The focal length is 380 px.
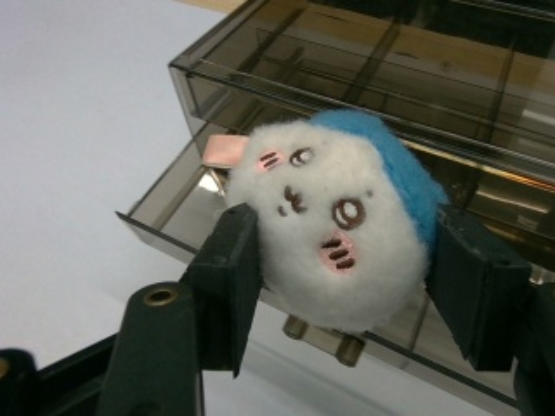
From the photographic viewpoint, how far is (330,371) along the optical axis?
197mm

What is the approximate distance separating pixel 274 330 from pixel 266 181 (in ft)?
0.49

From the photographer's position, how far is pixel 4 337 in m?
0.22

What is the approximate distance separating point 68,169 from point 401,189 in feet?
0.94

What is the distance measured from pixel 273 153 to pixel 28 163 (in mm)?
286

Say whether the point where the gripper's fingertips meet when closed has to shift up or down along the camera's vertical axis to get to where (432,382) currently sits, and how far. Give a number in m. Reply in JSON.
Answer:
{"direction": "down", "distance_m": 0.068}

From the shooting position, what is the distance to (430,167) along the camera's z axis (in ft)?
0.51

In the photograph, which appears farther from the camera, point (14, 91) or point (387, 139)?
point (14, 91)

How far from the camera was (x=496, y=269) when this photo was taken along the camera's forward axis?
0.203 ft

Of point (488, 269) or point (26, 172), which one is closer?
point (488, 269)

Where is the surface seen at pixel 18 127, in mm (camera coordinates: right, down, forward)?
(-211, -66, 327)

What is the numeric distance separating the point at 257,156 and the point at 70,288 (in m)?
0.20

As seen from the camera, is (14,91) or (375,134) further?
(14,91)

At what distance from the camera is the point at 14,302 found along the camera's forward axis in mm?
234

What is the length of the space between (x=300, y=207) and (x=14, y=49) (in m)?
0.45

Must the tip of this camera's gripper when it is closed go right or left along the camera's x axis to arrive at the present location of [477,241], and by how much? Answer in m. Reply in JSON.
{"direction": "right", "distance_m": 0.020}

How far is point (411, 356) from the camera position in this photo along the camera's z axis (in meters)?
0.14

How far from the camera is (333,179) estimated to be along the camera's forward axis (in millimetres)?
75

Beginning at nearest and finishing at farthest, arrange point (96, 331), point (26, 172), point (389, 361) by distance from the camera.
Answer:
point (389, 361), point (96, 331), point (26, 172)

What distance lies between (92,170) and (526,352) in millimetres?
297

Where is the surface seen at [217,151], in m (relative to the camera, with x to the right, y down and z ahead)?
(-0.016, -0.015, 0.103)

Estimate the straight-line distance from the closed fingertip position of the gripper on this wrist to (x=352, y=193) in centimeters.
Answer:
3.9

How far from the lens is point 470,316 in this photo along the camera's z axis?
6.8cm

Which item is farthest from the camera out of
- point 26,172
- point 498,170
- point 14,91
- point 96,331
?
point 14,91

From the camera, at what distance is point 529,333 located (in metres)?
0.06

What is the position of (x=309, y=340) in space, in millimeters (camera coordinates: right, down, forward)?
(14, 57, 161)

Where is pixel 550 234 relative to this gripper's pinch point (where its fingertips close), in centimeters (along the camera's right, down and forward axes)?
(9.7, 0.5, 3.8)
